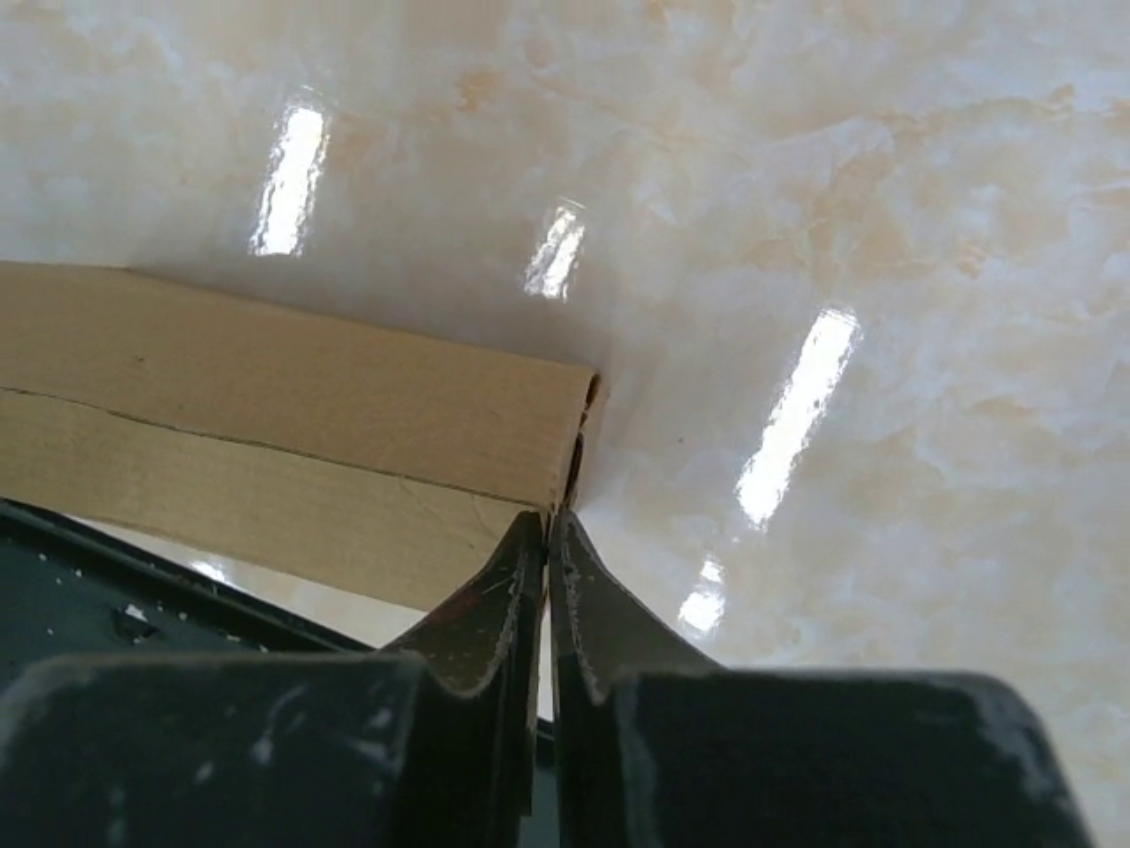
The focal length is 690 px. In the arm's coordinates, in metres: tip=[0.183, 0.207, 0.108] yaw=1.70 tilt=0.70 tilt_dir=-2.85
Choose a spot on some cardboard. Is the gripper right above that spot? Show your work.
Cardboard: pixel (355, 458)
Where the gripper would land: (589, 436)
Error right in the image ~ -0.046 m
Error up in the image ~ 0.011 m, after correcting for the viewing angle (in raw pixels, the point is below the landing spot)
Image right, in the arm's axes = (cos(yaw), sin(yaw)) = (cos(1.70), sin(1.70)) = (-0.129, 0.992)
Image up, in the arm's axes = (-sin(yaw), cos(yaw)) = (-0.992, -0.129)
Move = error right * image right + error up * image up = -0.046 * (-0.129, 0.992) + 0.011 * (-0.992, -0.129) = (-0.005, -0.047) m
New position = tip + move = (0.183, 0.207) + (-0.005, -0.047) = (0.178, 0.160) m
Length of the move = sqrt((-0.005)**2 + (-0.047)**2) = 0.047 m
Lined up (within 0.02 m)? 0.047 >= 0.02, so no
